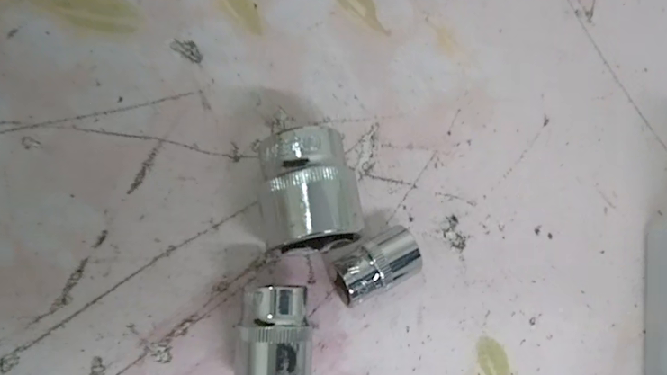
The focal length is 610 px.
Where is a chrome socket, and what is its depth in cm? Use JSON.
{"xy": [310, 196], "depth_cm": 18.0}
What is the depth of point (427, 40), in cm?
23.2
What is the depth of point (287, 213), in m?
0.179
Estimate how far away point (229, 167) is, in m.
0.200
